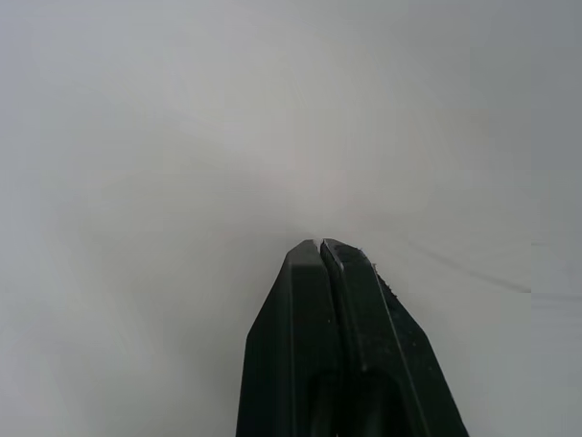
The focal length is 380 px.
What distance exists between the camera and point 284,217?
108 mm

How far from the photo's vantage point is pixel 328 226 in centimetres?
10.6

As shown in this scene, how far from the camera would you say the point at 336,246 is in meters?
0.08

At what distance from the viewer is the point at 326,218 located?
0.11 metres

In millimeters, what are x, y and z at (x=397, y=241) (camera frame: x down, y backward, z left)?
(6, -104, -29)

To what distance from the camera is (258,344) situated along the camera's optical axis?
0.06 m

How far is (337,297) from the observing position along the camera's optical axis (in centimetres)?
6.8

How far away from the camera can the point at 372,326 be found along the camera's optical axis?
0.202 feet

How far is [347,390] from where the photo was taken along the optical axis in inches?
2.28

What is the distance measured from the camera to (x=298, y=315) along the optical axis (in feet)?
0.21

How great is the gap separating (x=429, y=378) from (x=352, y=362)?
0.039ft

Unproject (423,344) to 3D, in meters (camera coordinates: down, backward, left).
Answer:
(0.021, -0.061, -0.022)

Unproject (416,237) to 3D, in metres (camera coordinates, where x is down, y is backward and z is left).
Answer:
(0.005, -0.105, -0.035)
